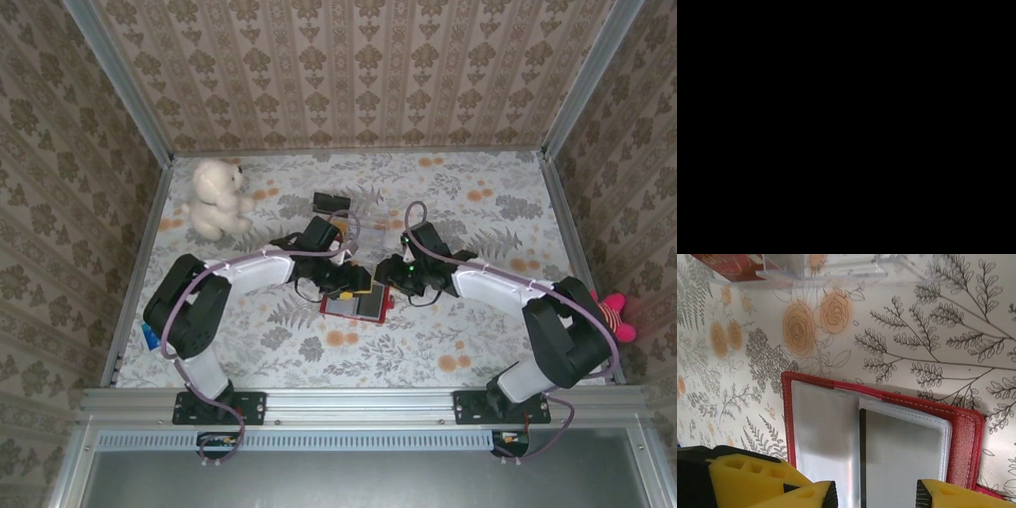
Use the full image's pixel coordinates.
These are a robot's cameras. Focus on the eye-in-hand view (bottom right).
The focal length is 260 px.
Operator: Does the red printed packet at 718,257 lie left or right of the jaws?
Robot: Going by the photo, left.
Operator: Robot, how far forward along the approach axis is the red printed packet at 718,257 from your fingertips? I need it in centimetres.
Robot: 13.8 centimetres ahead.
